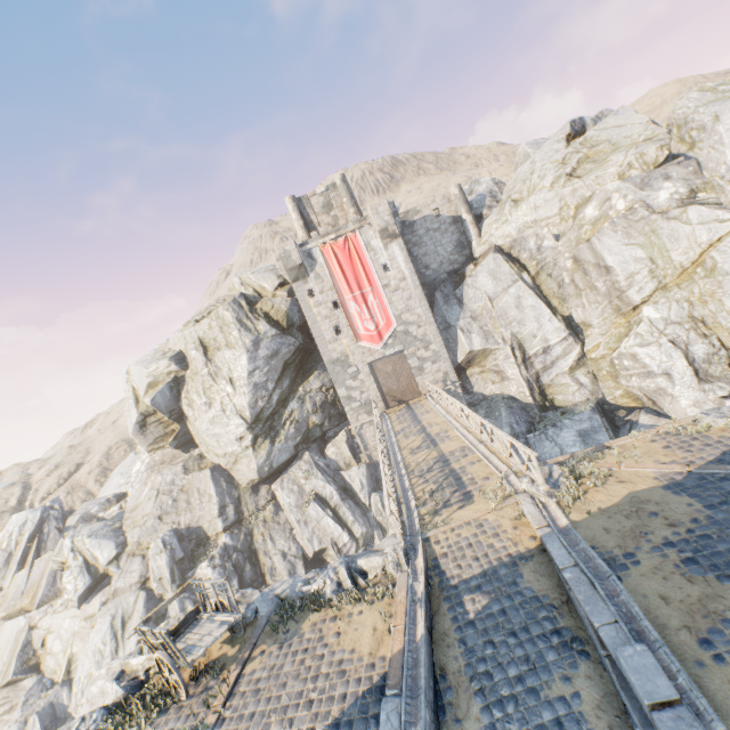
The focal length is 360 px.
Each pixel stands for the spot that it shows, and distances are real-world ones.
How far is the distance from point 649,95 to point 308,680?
90905 millimetres

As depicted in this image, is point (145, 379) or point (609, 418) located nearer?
point (609, 418)

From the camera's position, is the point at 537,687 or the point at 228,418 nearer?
the point at 537,687

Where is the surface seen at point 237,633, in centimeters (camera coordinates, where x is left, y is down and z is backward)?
(336, 710, -965)

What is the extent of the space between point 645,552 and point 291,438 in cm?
2438

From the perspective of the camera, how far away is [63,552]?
92.5 feet

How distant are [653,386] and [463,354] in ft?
38.5

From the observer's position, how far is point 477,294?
2878 cm

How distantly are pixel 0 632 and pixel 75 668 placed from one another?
7617 millimetres

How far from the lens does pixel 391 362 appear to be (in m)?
28.5

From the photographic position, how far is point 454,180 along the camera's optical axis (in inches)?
2746

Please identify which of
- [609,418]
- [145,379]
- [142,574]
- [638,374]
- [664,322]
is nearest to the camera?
[664,322]

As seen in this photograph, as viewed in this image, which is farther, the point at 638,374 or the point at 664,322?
the point at 638,374

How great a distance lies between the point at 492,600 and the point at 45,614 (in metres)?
33.8

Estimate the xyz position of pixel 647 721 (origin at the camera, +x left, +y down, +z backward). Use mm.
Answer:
(-3668, 4631, -4742)

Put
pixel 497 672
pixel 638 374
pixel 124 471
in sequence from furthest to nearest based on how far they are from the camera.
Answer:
1. pixel 124 471
2. pixel 638 374
3. pixel 497 672

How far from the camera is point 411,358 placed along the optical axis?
28.2 meters

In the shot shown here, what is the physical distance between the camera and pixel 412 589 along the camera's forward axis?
28.5ft

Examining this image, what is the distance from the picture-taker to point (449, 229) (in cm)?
3047

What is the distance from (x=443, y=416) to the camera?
2061cm

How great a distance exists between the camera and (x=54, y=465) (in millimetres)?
54031

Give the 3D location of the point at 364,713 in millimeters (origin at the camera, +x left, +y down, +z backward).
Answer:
(10, 6038, -6324)

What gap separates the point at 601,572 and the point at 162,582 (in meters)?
27.8
